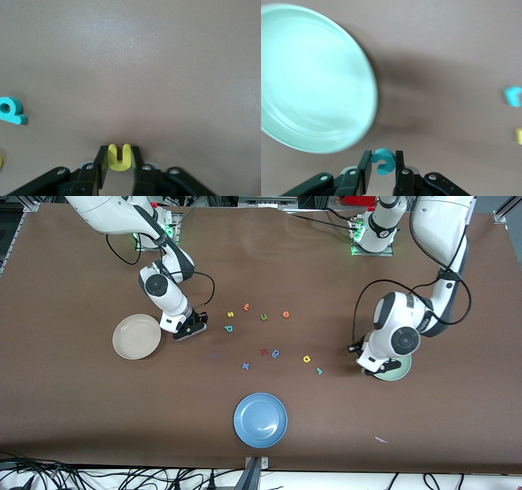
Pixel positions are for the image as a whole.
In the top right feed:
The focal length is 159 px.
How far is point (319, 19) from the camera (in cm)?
17.6
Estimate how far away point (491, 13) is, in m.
0.177
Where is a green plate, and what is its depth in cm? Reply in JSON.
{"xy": [310, 77], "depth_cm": 21.9}
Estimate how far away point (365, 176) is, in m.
0.128
